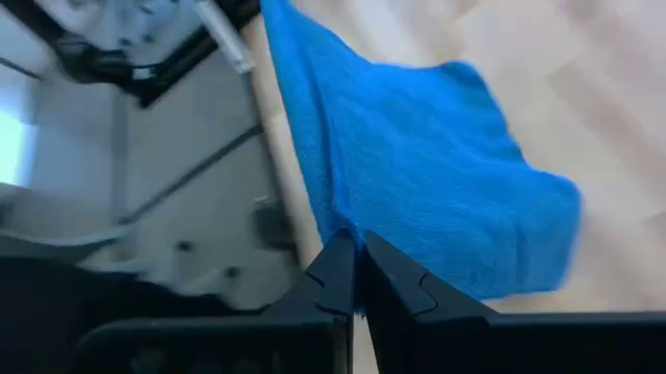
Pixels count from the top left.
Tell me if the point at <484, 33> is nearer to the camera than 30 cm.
No.
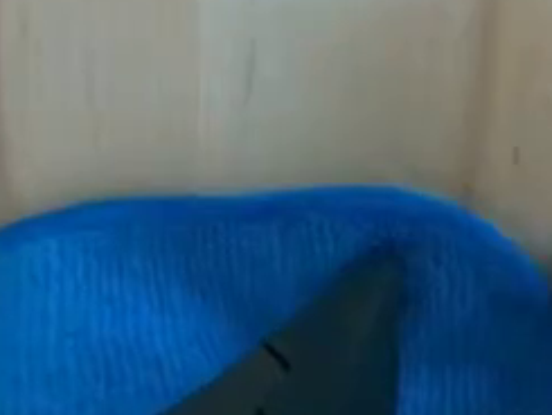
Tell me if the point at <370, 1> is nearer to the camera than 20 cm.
Yes.
